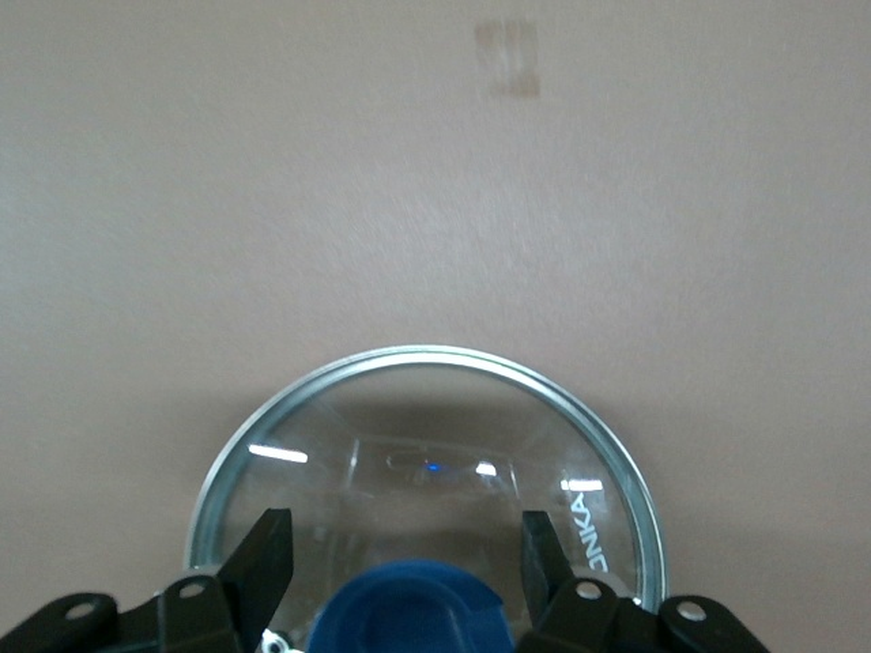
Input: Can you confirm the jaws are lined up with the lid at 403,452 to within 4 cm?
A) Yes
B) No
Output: A
